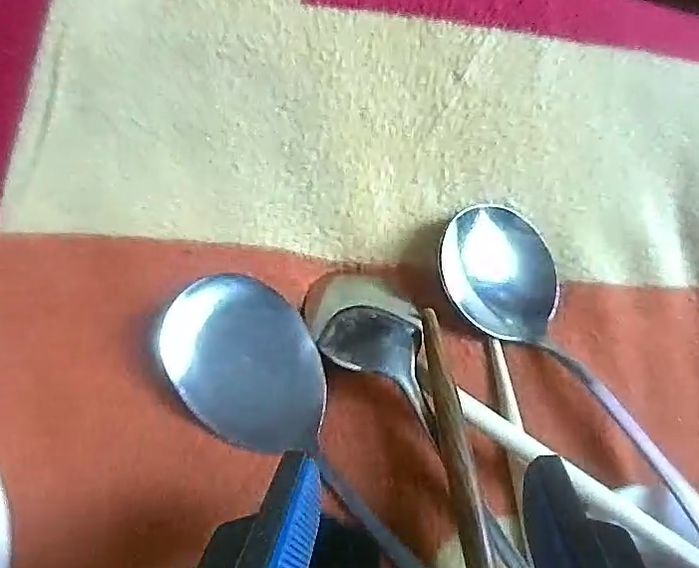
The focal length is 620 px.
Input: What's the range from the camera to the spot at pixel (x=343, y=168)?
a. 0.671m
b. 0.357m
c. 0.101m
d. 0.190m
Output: d
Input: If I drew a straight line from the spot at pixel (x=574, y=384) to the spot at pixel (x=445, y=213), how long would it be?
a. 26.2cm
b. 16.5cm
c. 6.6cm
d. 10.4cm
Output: c
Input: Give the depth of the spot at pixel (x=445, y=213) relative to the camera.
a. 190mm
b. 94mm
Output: a
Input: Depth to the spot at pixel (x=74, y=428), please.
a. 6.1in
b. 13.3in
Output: a
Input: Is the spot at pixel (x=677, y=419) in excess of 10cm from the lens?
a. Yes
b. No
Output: a
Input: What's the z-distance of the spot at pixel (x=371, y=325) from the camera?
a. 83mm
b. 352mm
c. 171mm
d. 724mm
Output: c
